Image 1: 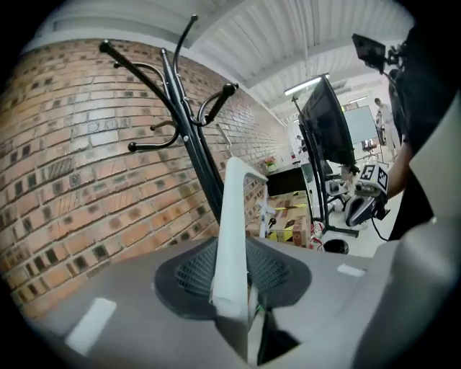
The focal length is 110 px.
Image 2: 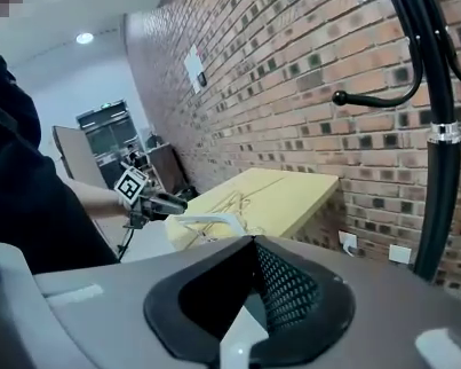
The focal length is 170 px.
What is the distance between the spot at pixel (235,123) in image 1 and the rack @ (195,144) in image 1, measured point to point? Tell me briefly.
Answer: About 96.7cm.
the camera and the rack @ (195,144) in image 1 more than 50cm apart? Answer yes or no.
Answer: no
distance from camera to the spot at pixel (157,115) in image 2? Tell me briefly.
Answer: That's 348.1cm.
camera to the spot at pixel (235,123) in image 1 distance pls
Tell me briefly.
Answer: Depth: 101.2cm.
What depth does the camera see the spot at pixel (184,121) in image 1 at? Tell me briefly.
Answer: It's roughly 20.8cm from the lens.
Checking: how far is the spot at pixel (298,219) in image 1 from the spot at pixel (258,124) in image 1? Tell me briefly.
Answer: Best guess: 155.6cm.
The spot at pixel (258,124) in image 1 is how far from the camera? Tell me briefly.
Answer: Depth: 160.2cm.
